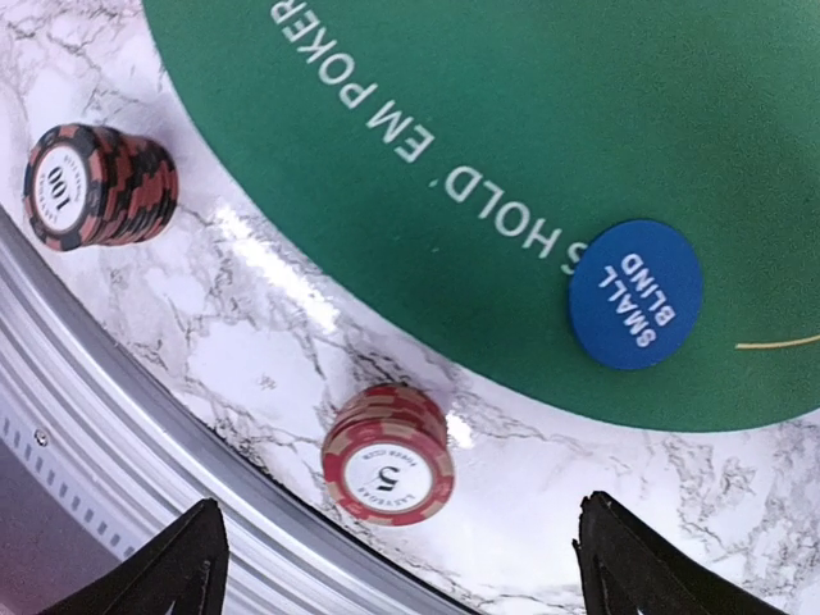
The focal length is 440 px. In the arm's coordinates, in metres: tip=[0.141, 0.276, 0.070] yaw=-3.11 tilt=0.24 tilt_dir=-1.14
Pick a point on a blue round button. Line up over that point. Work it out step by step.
Blue round button: pixel (636, 287)
Spot straight below the gripper: (412, 462)
Error right in the picture ≈ 0.069 m
Error up in the picture ≈ 0.048 m
Picture right, in the arm's axes = (cos(yaw), sin(yaw)) = (cos(-3.11), sin(-3.11)) = (-1.000, -0.032)
Picture up, in the arm's axes = (-sin(yaw), cos(yaw)) = (0.032, -1.000)
Move = error right × picture right + error up × picture up = 0.069 × (-1.000, -0.032) + 0.048 × (0.032, -1.000) = (-0.067, -0.050) m
Goal = tip + move = (0.141, 0.276) + (-0.067, -0.050) = (0.074, 0.226) m
Distance to move = √((-0.067)² + (-0.050)²) = 0.084 m
Lined up before the move (within 0.02 m)? 0.084 ≥ 0.02, so no
